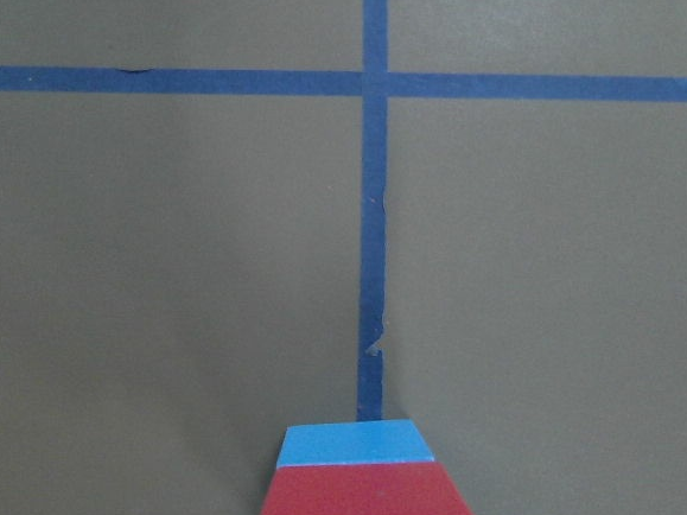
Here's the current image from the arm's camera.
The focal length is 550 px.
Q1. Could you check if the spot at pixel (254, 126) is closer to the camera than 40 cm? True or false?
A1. True

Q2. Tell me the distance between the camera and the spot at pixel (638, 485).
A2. 21.6 cm

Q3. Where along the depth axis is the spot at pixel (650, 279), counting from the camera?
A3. 22.0 cm

